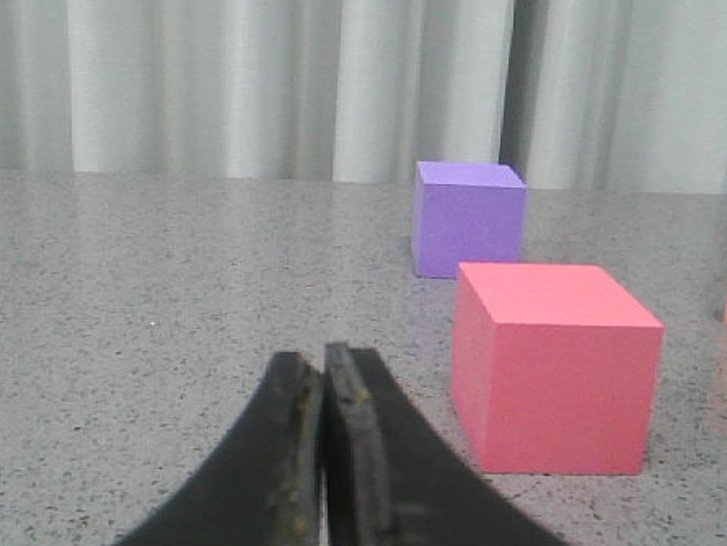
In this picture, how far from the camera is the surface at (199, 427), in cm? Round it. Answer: Approximately 32 cm.
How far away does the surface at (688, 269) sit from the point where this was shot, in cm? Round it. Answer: 53 cm or so.
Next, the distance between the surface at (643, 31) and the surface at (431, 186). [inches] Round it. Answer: About 14 in.
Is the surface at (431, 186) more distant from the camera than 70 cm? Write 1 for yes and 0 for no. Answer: 0
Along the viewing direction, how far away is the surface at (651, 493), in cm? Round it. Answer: Roughly 30 cm.
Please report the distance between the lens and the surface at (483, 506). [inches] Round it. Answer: I'd say 3 in.
